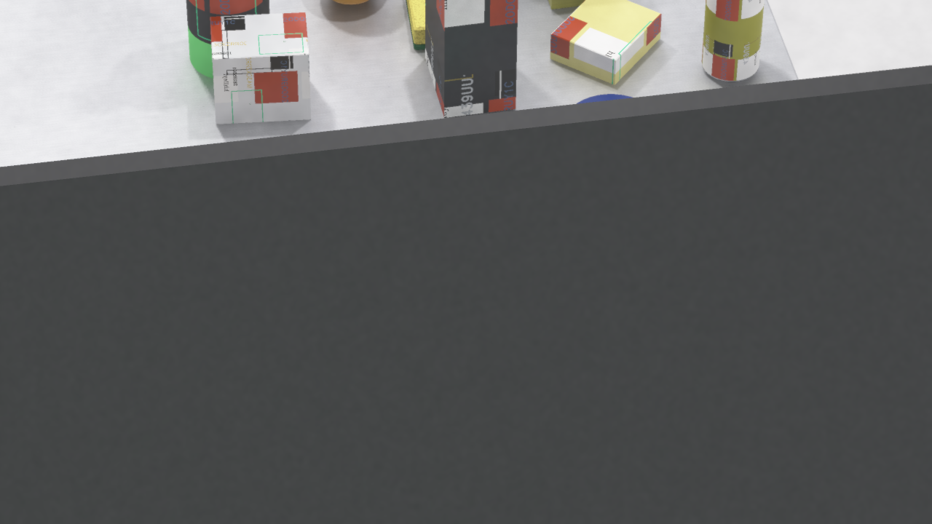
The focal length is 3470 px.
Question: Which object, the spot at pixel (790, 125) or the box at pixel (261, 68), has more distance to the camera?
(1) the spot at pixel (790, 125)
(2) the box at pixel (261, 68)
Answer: 2

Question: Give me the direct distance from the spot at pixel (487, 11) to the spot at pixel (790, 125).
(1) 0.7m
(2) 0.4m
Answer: 1

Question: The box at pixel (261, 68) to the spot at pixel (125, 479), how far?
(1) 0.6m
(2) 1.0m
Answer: 1

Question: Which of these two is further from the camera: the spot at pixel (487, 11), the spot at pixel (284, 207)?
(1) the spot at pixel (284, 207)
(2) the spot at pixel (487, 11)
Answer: 2

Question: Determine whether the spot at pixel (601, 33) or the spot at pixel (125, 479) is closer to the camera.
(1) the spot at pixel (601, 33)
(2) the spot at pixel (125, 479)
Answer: 2

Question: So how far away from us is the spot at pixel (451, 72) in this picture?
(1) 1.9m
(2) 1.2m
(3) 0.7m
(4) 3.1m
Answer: 4

